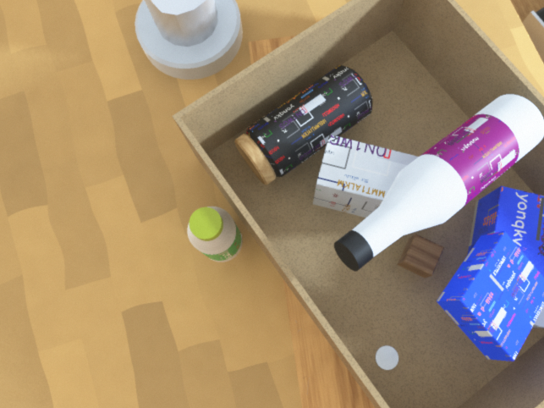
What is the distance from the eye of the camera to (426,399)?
1.657 feet

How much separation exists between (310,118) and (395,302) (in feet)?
0.727

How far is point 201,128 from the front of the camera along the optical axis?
0.510 m

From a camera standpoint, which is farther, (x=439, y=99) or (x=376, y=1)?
(x=439, y=99)

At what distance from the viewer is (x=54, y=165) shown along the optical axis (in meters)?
0.587

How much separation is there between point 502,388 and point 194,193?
38.7 centimetres

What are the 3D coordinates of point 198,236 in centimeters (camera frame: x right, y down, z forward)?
(-6.7, 3.0, 44.8)

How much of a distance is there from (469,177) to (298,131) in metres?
0.182

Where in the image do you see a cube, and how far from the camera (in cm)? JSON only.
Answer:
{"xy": [420, 256], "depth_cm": 50.6}

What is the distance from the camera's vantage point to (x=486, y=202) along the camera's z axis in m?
0.516

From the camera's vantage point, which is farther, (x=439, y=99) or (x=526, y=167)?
(x=439, y=99)

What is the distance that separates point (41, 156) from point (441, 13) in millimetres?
484

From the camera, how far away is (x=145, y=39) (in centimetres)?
58.2

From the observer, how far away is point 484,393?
48.8 centimetres

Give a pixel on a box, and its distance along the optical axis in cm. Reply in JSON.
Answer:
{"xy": [496, 296], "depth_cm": 40.4}

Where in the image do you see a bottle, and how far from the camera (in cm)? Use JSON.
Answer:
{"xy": [447, 177], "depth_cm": 40.4}

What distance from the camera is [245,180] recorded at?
0.568m

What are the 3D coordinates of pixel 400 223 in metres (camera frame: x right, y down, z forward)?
(0.108, 0.017, 0.401)

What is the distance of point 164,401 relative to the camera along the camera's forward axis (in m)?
0.521
